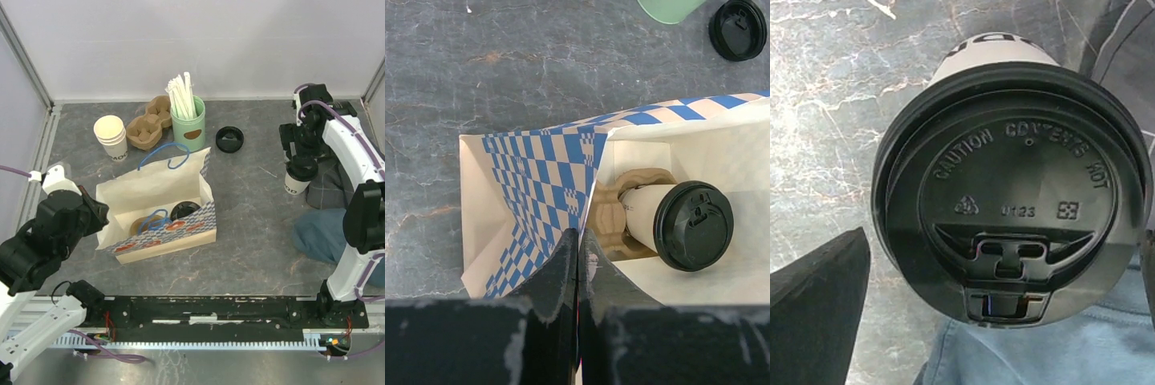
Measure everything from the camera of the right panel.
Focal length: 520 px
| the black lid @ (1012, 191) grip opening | 86mm |
